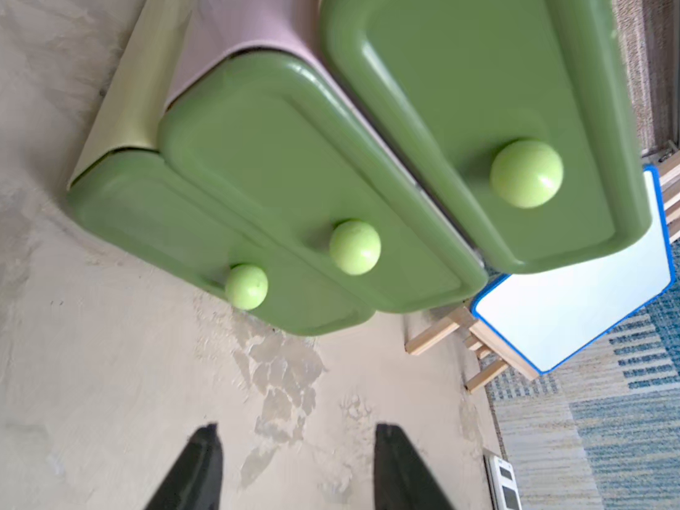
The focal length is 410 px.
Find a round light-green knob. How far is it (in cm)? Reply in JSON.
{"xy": [528, 166], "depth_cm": 14.7}
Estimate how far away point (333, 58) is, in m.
0.129
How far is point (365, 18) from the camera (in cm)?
11.5
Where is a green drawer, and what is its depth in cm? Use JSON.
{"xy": [261, 135], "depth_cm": 14.9}
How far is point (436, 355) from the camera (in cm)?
52.4
